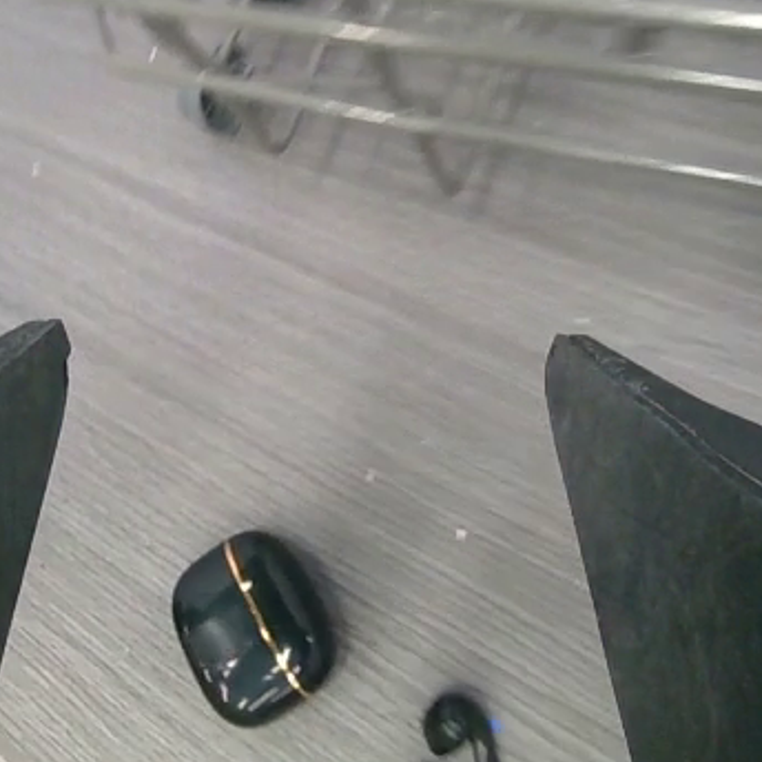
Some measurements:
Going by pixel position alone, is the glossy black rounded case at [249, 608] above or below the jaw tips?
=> Below
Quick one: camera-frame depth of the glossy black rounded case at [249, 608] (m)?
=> Roughly 0.256 m
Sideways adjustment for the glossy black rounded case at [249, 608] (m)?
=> 0.018 m to the left
